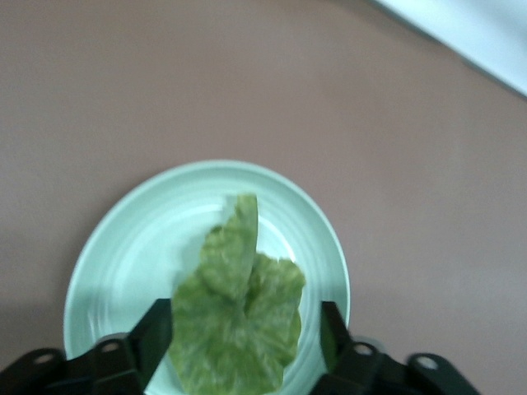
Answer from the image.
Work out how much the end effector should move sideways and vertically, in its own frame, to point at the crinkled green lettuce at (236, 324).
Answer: left 0.9 centimeters, down 2.1 centimeters
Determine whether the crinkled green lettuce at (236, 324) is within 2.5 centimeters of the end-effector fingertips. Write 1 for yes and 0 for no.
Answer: 0
